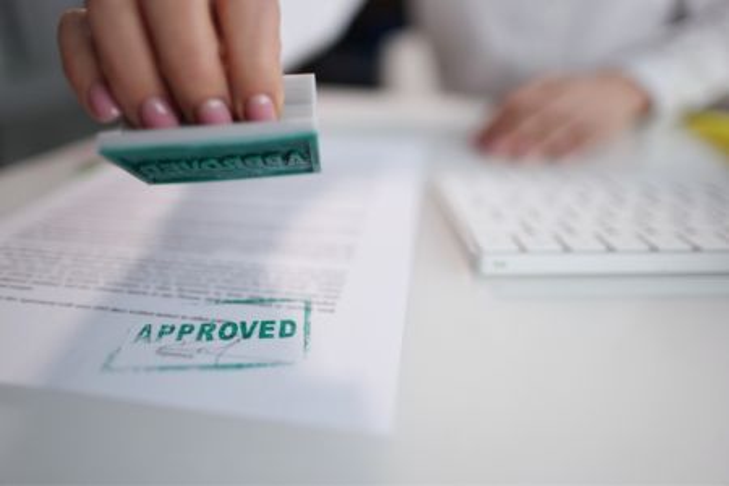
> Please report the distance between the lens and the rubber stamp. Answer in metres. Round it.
0.20 m
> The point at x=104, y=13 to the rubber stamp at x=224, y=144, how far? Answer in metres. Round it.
0.08 m
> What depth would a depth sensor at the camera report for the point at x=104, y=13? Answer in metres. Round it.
0.23 m
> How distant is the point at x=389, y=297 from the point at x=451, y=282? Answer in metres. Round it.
0.04 m
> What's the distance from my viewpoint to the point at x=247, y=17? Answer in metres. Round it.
0.23 m
